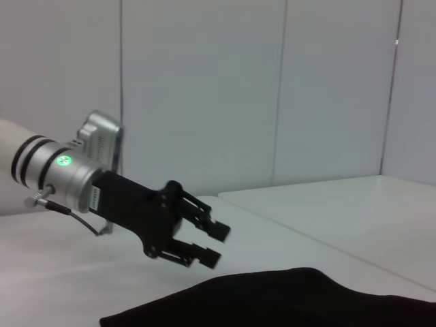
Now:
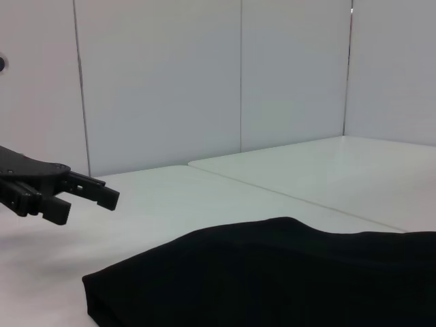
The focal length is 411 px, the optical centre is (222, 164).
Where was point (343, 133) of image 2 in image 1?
[380, 172]
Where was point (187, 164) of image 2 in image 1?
[217, 195]
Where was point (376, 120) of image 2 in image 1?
[415, 162]
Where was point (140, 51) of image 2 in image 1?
[179, 83]
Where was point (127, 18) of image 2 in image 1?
[168, 52]
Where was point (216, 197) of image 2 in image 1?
[242, 236]
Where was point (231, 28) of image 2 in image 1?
[269, 64]
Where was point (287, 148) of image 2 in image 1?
[319, 184]
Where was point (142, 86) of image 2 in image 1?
[178, 116]
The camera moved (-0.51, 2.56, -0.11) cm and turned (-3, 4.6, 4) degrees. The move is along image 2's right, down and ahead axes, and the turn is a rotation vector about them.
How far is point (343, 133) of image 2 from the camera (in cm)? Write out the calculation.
Same point in image 1: (380, 172)
Lens distortion: small
With the camera's turn undone = (380, 172) rotated by (3, -4.6, -4) degrees = (343, 141)
Parallax in y = 141 - 133 = 8 px, too small to triangulate
Depth ≈ 127.4 cm
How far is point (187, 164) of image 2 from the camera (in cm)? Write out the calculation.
Same point in image 1: (217, 195)
Lens distortion: small
With the camera's turn undone = (217, 195) rotated by (3, -4.6, -4) degrees = (185, 175)
Parallax in y = 175 - 164 = 11 px
Pixels from centre = 175 - 164 = 11 px
Depth = (focal length * move down - pixels from centre * move ahead) / parallax = (411 * 2.56 - 11 * (-0.11)) / 11 = (1052.16 - (-1.21)) / 11 = 1053.37 / 11 = 95.8 cm
